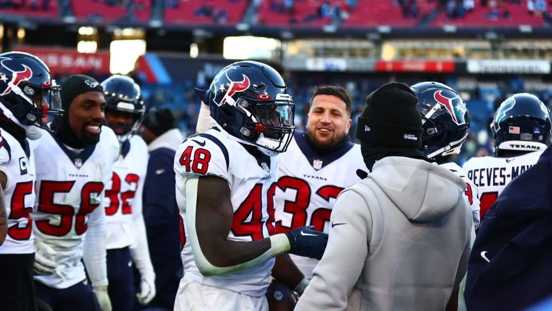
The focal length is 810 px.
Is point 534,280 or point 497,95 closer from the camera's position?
point 534,280

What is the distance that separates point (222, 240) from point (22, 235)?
151cm

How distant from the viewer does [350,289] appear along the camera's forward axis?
2.82 meters

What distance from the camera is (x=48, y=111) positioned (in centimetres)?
464

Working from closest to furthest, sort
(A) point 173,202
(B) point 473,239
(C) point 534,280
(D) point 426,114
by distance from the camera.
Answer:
1. (C) point 534,280
2. (B) point 473,239
3. (D) point 426,114
4. (A) point 173,202

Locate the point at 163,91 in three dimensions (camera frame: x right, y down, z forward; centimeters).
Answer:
(-492, -279, 3509)

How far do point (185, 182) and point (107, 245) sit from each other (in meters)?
2.92

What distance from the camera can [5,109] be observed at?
4470 mm

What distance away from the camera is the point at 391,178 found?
290 cm

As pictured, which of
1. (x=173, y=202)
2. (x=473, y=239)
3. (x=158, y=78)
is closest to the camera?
(x=473, y=239)

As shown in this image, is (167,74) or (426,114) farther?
(167,74)

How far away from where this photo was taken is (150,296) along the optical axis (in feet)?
21.1

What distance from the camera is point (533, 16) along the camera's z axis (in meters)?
38.5

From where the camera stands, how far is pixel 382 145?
3044 mm

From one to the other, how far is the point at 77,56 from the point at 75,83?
31678mm

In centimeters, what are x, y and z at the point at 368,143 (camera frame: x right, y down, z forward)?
(35, -5, 307)

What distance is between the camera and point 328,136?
4.83 meters

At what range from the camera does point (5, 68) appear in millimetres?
4589

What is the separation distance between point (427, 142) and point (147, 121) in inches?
142

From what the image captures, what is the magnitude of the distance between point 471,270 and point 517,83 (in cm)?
3684

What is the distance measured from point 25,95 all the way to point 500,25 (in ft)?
119

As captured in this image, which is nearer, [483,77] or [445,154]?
[445,154]

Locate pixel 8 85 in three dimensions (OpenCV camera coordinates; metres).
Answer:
(-1.51, -0.39, 4.53)
